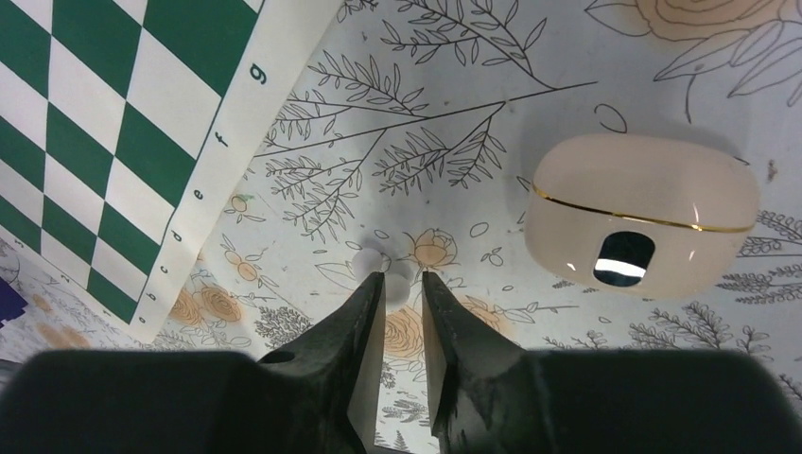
Prompt: left/right distance from the fingertips to the beige charging case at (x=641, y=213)
[1] 6 cm to the right [2] 6 cm to the left
Response: [1] 6 cm to the right

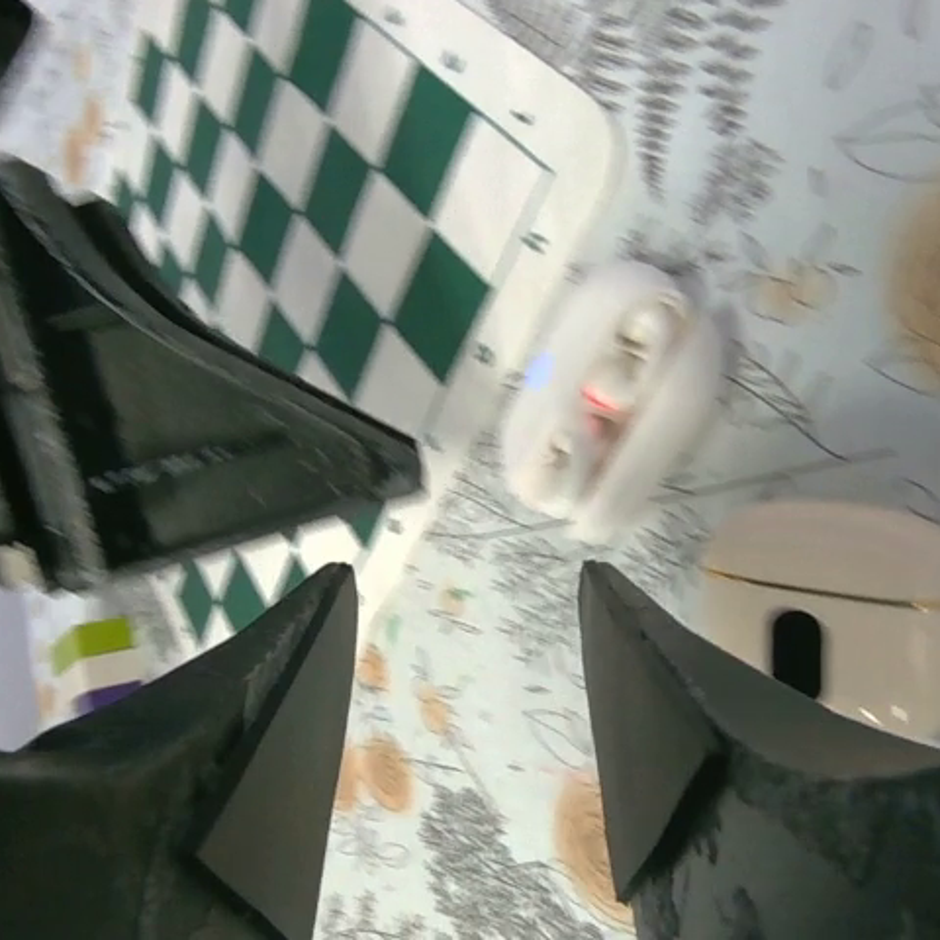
Prompt: left/right distance from the fingertips to the beige charging case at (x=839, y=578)
[1] 7 cm to the left [2] 7 cm to the right
Response: [2] 7 cm to the right

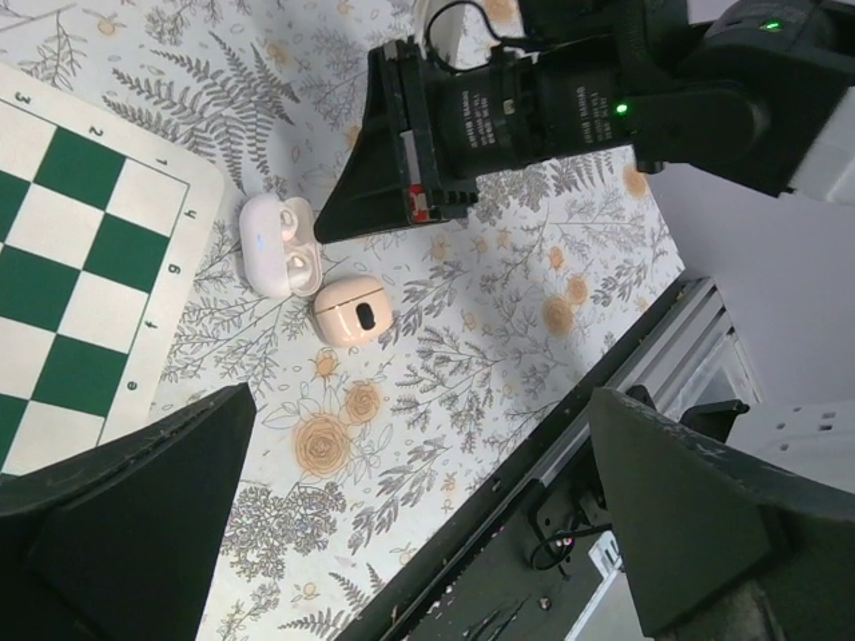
Prompt: left/right distance from the fingertips to the smooth white earbud at (x=287, y=214)
[1] 9 cm to the left [2] 9 cm to the right
Response: [1] 9 cm to the left

